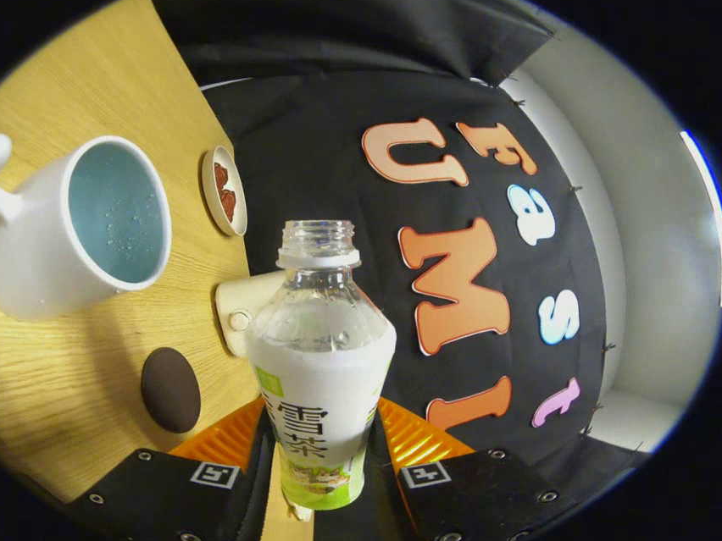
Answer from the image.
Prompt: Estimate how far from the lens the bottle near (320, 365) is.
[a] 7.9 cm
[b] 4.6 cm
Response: [a]

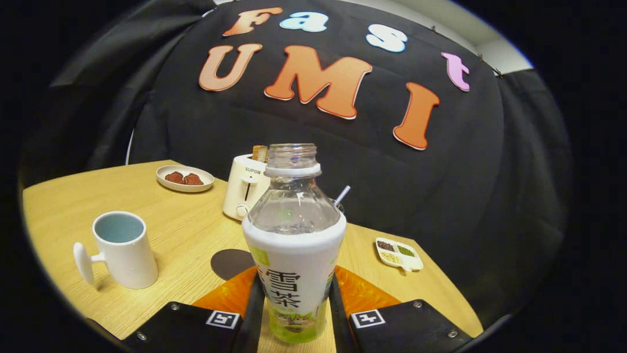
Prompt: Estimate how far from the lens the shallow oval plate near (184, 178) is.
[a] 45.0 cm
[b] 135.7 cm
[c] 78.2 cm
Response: [a]

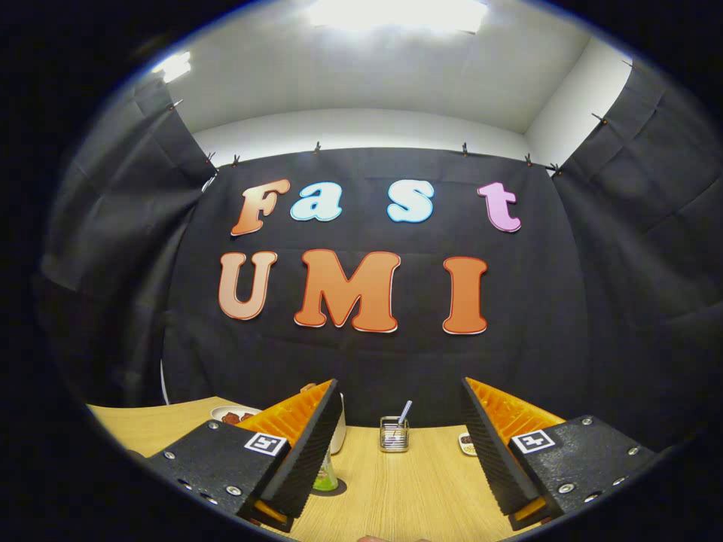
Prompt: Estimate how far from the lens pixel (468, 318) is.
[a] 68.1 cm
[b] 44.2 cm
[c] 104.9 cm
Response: [a]

